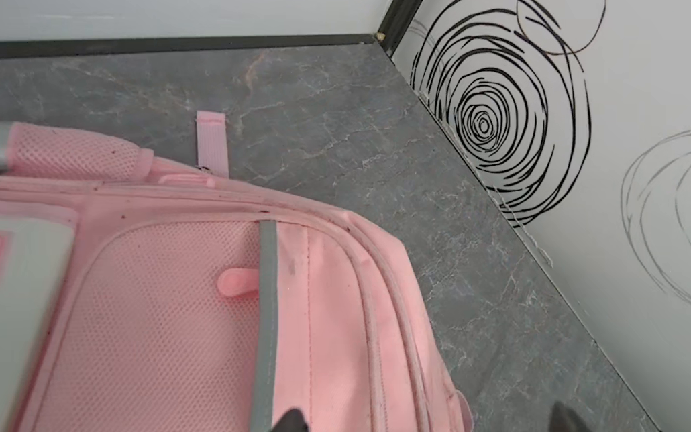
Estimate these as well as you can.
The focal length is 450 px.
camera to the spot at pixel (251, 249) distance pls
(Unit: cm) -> ~28.6 cm.
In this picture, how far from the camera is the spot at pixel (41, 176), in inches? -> ~13.2 in.
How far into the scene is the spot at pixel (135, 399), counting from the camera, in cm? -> ~23.7 cm.
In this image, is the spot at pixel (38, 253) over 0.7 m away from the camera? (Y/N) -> N.
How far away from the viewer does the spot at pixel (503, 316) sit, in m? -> ~0.478 m.
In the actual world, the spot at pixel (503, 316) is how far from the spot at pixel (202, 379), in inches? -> ~13.3 in.
